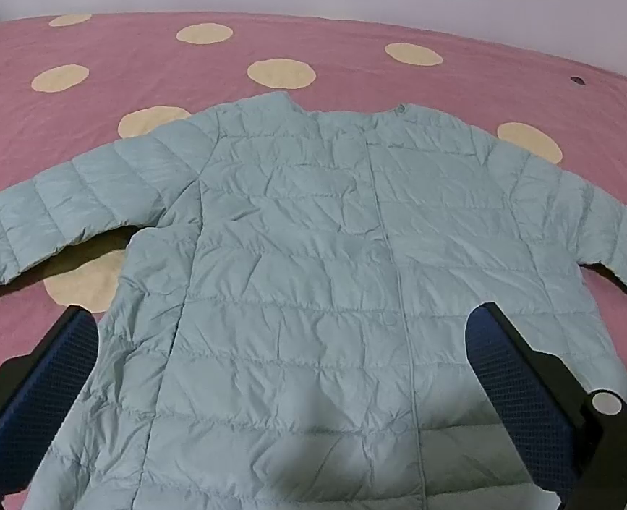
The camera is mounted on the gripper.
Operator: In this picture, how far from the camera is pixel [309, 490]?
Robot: Around 9.4 inches.
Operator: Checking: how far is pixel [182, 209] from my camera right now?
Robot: Estimated at 15.4 inches.
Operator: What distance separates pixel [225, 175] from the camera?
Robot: Somewhere near 17.0 inches.
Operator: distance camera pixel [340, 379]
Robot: Looks like 11.4 inches.
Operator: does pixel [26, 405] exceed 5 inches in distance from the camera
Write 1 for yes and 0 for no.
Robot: 0
